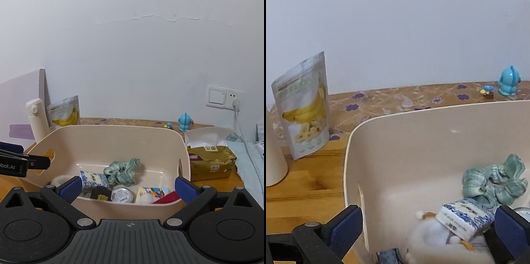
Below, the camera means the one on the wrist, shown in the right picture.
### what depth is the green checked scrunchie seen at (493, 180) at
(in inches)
Roughly 13.4 inches

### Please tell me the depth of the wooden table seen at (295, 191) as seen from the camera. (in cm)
Roughly 36.5 centimetres

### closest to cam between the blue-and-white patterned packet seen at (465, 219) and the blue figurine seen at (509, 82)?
The blue-and-white patterned packet

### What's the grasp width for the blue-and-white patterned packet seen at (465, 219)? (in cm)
Roughly 4.8 centimetres

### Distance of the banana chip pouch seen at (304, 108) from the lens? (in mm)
Roughly 396 millimetres

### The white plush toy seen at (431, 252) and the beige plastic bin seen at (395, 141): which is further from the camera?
The beige plastic bin

